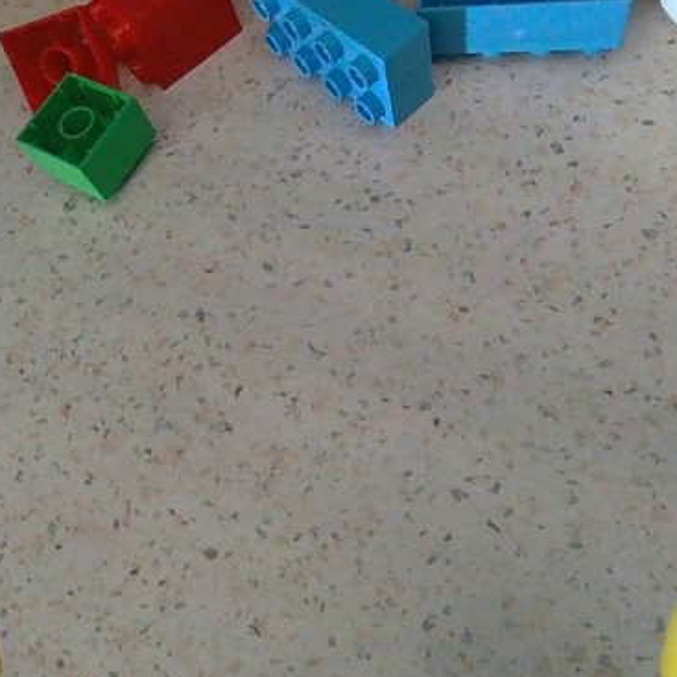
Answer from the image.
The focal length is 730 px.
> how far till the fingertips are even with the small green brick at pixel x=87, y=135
17.8 centimetres forward.
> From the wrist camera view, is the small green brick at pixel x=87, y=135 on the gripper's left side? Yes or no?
yes
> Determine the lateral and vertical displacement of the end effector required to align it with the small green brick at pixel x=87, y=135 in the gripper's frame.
7.8 centimetres left / 3.6 centimetres up.
